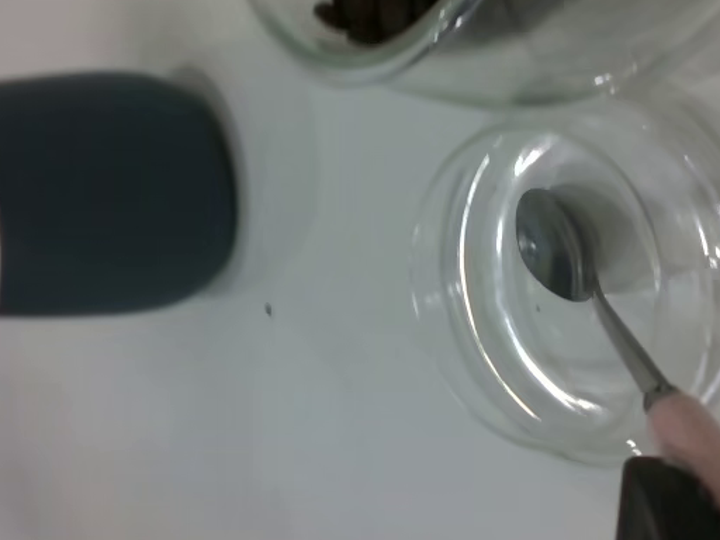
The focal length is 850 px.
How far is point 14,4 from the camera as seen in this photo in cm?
50.0

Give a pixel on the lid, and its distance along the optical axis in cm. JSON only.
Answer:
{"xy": [468, 350], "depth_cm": 23.7}

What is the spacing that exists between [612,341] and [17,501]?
0.572 m

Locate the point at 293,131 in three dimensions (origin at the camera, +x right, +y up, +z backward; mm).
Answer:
(-23, 47, -293)

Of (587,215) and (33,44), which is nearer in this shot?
(587,215)

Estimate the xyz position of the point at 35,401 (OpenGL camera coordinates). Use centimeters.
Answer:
(-21.4, -8.7, -57.3)

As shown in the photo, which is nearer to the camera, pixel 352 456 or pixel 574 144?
pixel 574 144

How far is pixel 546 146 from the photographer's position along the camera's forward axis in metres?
0.206

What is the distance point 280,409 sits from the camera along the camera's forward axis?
1.061 feet

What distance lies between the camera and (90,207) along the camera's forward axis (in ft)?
0.940

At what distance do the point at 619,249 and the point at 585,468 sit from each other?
57 mm

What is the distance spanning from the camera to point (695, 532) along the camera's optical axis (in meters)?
0.100

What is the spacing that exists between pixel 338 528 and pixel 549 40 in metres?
0.184

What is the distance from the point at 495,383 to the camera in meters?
0.230

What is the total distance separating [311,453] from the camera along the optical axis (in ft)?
1.018

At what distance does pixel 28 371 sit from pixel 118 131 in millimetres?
335

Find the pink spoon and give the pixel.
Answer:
(709, 442)

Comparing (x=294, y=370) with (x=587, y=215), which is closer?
(x=587, y=215)

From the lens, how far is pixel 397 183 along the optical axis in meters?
0.253
